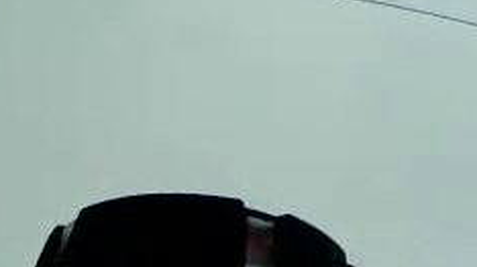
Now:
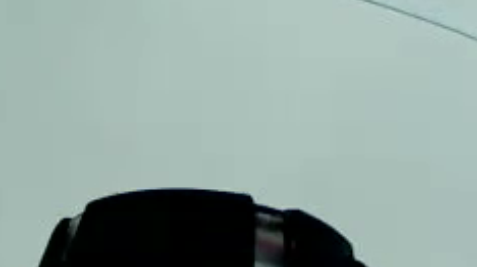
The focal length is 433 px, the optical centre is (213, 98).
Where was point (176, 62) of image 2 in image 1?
[175, 79]
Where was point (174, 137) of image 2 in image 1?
[174, 152]
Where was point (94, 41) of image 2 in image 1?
[94, 66]
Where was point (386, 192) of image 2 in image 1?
[398, 190]
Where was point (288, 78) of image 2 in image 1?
[291, 85]
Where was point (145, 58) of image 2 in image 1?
[145, 78]
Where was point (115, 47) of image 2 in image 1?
[114, 70]
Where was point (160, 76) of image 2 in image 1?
[159, 94]
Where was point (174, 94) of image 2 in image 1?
[174, 111]
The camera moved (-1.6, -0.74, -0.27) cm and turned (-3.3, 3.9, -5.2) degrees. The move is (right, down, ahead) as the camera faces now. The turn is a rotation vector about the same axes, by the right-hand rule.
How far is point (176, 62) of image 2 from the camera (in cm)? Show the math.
Match in image 1: (175, 79)
Lens distortion: small
With the camera's turn undone = (175, 79) rotated by (3.3, -3.9, 5.2) degrees = (148, 49)
Disparity in x = 148 - 176 = -28 px
Pixels from centre = 148 - 213 = -65 px
Depth = (focal length * move right - pixels from centre * move ahead) / disparity = (433 * (-1.6) - (-65) * (-0.27)) / (-28) = (-692.8 - 17.55) / (-28) = -710.35 / (-28) = 25.4 cm
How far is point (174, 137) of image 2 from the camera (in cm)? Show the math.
Match in image 1: (174, 152)
Lens distortion: small
With the camera's turn undone = (174, 152) rotated by (3.3, -3.9, 5.2) degrees = (141, 122)
Disparity in x = 141 - 174 = -33 px
Pixels from centre = 141 - 213 = -72 px
Depth = (focal length * move right - pixels from centre * move ahead) / disparity = (433 * (-1.6) - (-72) * (-0.27)) / (-33) = (-692.8 - 19.44) / (-33) = -712.24 / (-33) = 21.6 cm
